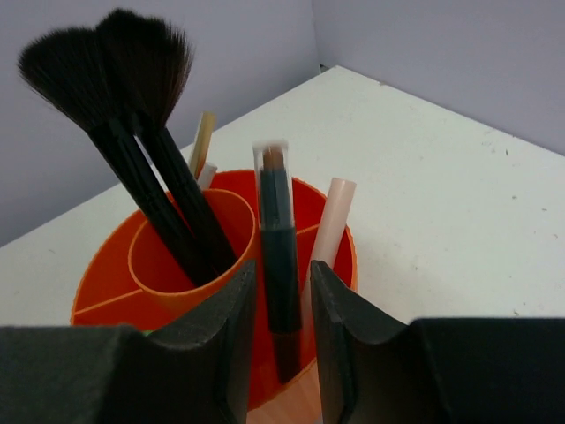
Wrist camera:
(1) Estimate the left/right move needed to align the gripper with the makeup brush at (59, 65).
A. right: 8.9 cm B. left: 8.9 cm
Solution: B
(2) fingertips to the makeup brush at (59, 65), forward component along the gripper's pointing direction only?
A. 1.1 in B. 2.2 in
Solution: B
